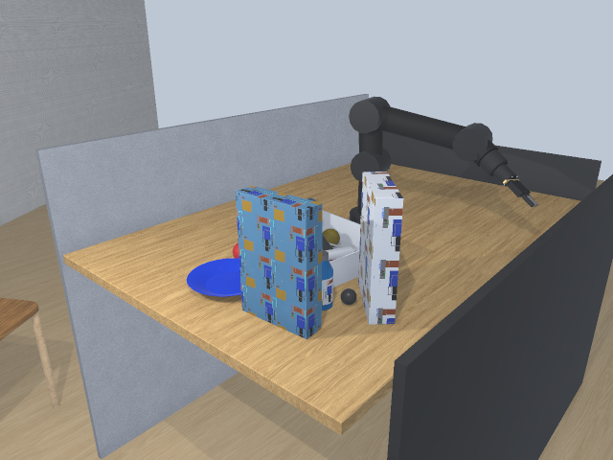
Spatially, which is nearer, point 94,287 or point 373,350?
point 373,350

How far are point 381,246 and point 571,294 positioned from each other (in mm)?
758

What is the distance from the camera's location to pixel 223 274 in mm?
1354

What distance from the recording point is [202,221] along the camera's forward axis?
1728 mm

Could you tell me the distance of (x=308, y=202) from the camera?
101.0 cm

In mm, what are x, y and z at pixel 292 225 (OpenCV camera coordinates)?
(-27, -9, 1005)

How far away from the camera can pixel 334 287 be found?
1296 millimetres

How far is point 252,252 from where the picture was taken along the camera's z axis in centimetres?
110.6

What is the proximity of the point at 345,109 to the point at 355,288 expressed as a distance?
1246 millimetres

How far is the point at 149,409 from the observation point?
187.8cm

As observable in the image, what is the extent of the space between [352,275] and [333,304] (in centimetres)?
14.0

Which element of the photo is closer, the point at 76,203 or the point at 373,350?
the point at 373,350

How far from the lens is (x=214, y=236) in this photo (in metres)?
1.610

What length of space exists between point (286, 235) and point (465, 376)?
1.402ft

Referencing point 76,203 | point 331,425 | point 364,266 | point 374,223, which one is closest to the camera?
point 331,425

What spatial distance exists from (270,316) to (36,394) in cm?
147.3

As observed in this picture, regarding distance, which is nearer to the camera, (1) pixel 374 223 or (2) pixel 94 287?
(1) pixel 374 223

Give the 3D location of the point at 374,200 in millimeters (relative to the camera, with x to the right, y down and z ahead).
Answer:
(138, -59, 1025)

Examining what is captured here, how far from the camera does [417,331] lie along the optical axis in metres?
1.109

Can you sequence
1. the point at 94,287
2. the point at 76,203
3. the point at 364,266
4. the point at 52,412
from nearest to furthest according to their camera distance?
the point at 364,266 → the point at 76,203 → the point at 94,287 → the point at 52,412

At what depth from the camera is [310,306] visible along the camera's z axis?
1.062 m

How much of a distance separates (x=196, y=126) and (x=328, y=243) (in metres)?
0.675

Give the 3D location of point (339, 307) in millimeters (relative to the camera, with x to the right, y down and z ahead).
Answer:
(78, 182, 1204)
